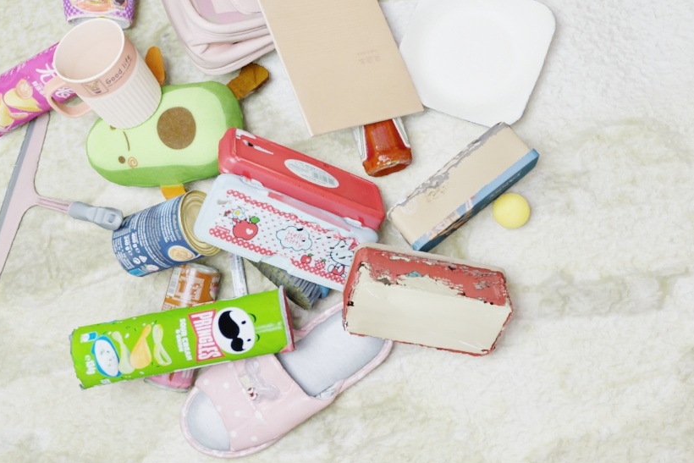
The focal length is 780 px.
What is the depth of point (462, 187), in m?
0.833
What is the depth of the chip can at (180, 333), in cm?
84.4
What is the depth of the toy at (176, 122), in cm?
93.8
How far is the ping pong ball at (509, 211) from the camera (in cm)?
87.3
